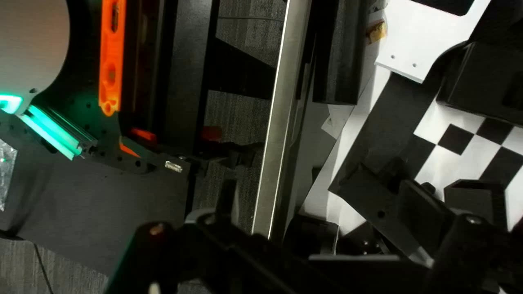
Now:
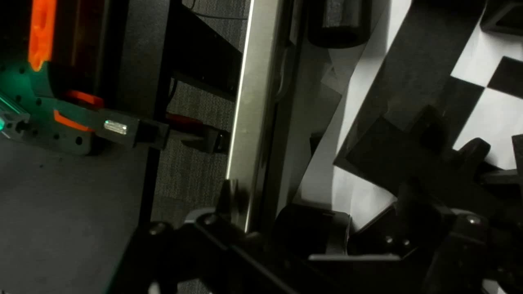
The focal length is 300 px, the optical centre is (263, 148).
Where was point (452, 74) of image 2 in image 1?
[414, 133]
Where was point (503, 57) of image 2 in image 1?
[450, 124]
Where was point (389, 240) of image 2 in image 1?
[365, 243]
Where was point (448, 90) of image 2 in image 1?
[411, 144]
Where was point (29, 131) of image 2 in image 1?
[97, 152]
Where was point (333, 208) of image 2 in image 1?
[327, 220]
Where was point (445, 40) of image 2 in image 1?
[412, 107]
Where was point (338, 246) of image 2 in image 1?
[329, 249]
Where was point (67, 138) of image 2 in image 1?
[128, 161]
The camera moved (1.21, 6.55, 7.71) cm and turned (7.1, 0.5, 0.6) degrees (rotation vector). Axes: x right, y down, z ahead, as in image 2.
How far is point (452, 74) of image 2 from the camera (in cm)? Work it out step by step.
Same point in image 1: (414, 133)
Lens distortion: small
Corrected for the turn = (414, 133) rotated by (-7.1, -0.5, -0.6) degrees = (411, 169)
Disparity in y = 169 - 74 = 95 px
Pixels from centre = 169 - 148 = 21 px
Depth = (focal length * move down - pixels from centre * move ahead) / disparity = (300 * 6.55 - 21 * 7.71) / 95 = (1965 - 161.91) / 95 = 1803.09 / 95 = 19.0 cm
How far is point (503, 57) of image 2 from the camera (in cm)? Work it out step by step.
Same point in image 1: (450, 124)
Lens distortion: small
Corrected for the turn = (450, 124) rotated by (-7.1, -0.5, -0.6) degrees = (446, 159)
Disparity in y = 159 - 57 = 102 px
Pixels from centre = 159 - 148 = 11 px
Depth = (focal length * move down - pixels from centre * move ahead) / disparity = (300 * 6.55 - 11 * 7.71) / 102 = (1965 - 84.81) / 102 = 1880.19 / 102 = 18.4 cm
